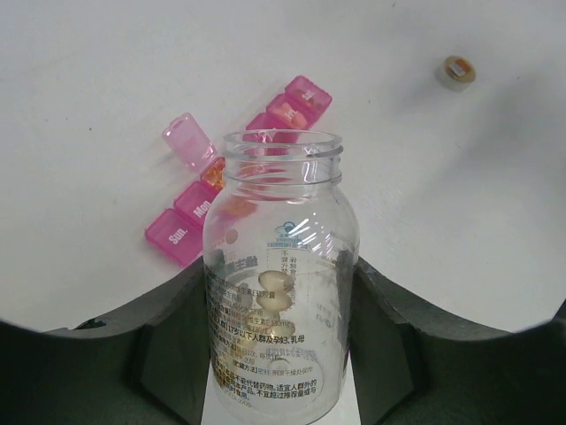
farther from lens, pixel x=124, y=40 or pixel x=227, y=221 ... pixel x=124, y=40
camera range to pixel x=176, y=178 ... 27.5 cm
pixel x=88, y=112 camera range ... 27.9 cm
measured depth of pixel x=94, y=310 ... 22.9 cm
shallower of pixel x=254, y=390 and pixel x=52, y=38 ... pixel x=254, y=390
